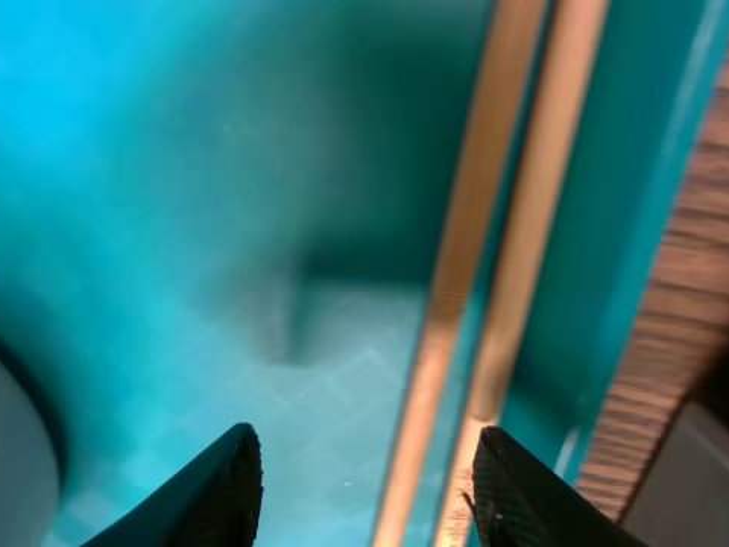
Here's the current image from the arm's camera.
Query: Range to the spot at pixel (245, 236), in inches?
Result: approximately 4.0 inches
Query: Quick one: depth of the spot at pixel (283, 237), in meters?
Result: approximately 0.101 meters
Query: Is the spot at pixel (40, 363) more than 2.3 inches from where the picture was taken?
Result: yes
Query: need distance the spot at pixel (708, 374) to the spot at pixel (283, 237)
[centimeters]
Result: approximately 9.5 centimeters
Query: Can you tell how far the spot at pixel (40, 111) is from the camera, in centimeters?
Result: approximately 9.5 centimeters
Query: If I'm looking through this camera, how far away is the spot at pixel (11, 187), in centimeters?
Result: approximately 10.2 centimeters
